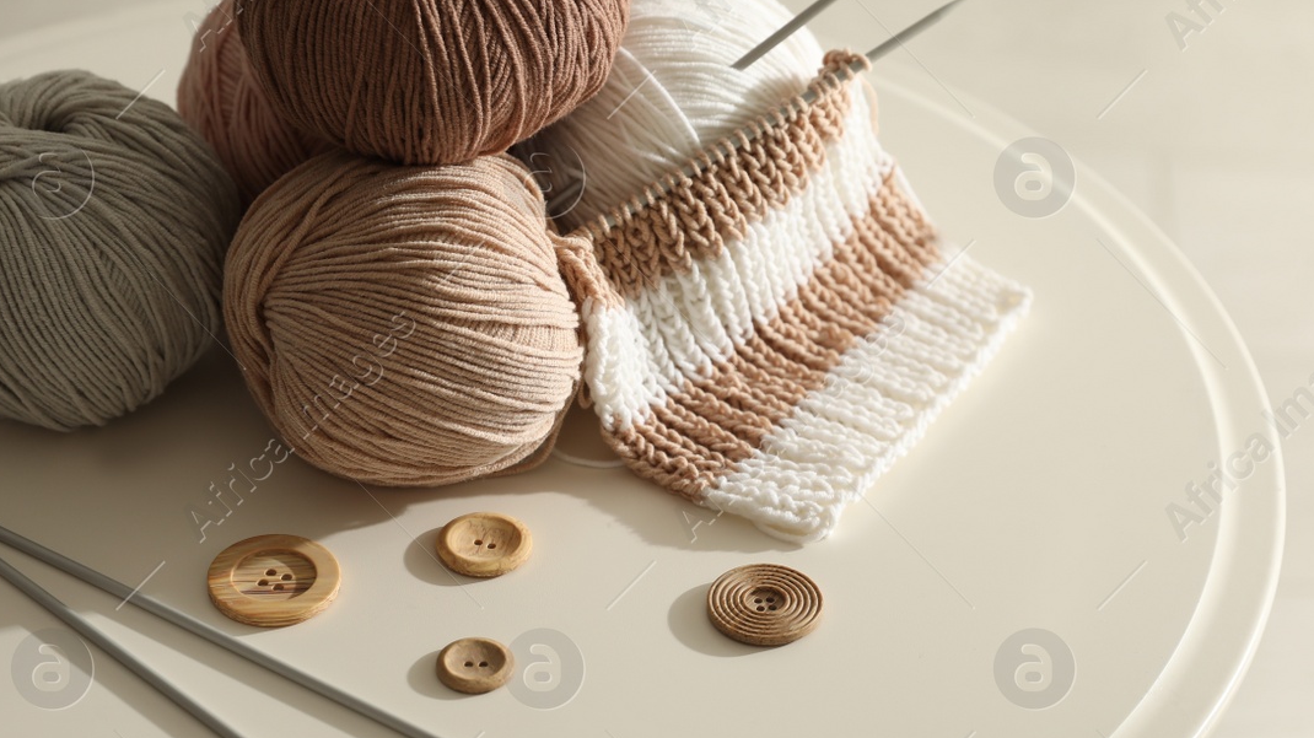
(1) Report the depth value at the gray yarn ball at pixel (46, 247). (Unit: inches)
Solution: 25.9 inches
(2) Report the depth value at the beige yarn ball at pixel (405, 318). (Unit: inches)
Solution: 25.5 inches
(3) Report the depth value at the metal knitting needle at pixel (236, 644). (Unit: inches)
Solution: 25.7 inches
(4) Report the depth value at the knitted swatch at pixel (779, 316). (Unit: inches)
Solution: 29.1 inches
(5) Report the depth value at point (509, 217). (Unit: inches)
Solution: 26.2 inches
(6) Report the depth value at point (244, 710). (Unit: inches)
Solution: 25.3 inches
(7) I want to know how far point (335, 159) is from the camera. (Unit: inches)
Solution: 26.4 inches
(8) Tell me how far into the scene point (1199, 403) sits, measured from the camera. (Unit: inches)
Solution: 29.4 inches
